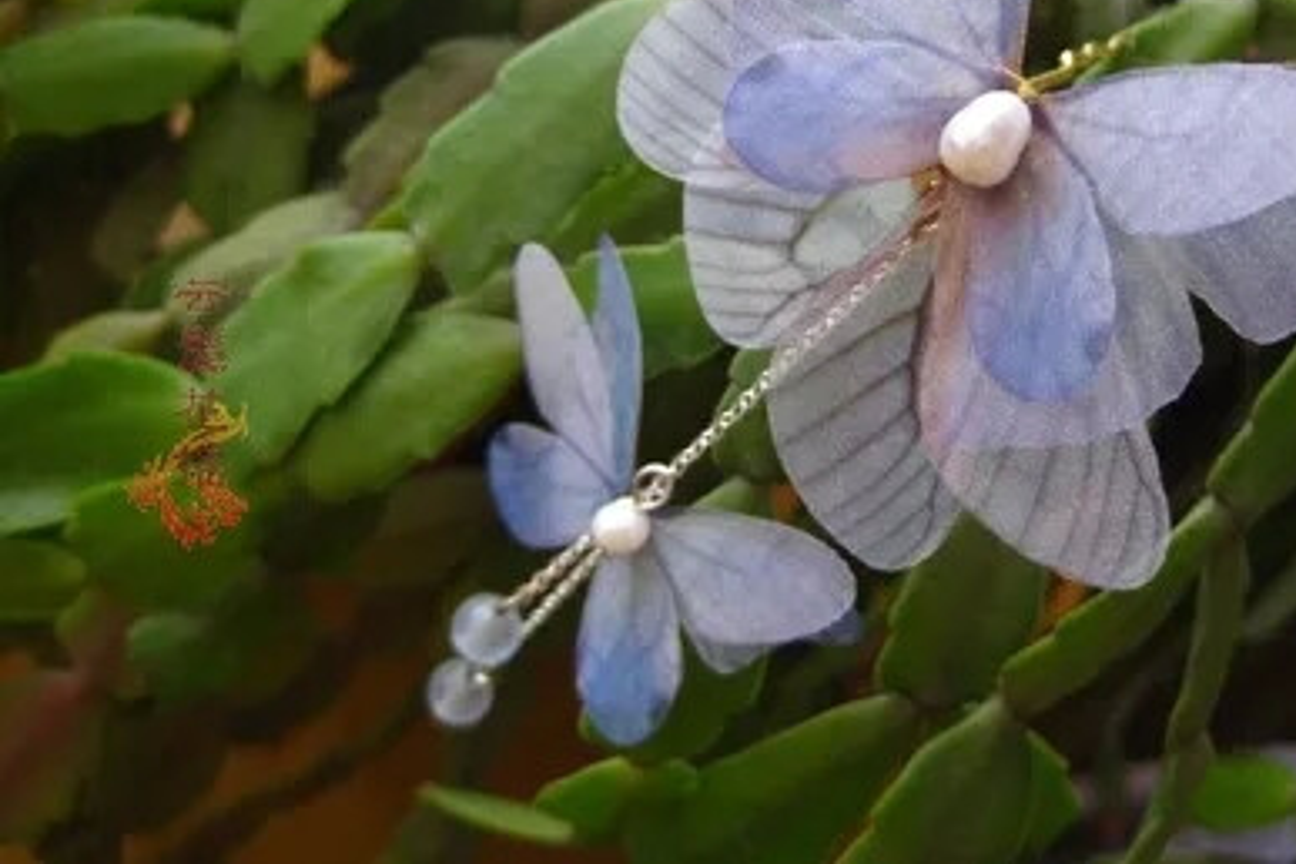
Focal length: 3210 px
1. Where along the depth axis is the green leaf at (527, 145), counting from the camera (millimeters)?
roughly 208mm
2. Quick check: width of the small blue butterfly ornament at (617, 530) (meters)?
roughly 0.021m
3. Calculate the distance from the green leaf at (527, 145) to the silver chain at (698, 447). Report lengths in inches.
roughly 1.0in
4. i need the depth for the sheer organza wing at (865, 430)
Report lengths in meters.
roughly 0.189m
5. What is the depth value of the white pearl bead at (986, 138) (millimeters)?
roughly 180mm
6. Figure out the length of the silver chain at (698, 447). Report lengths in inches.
roughly 1.4in
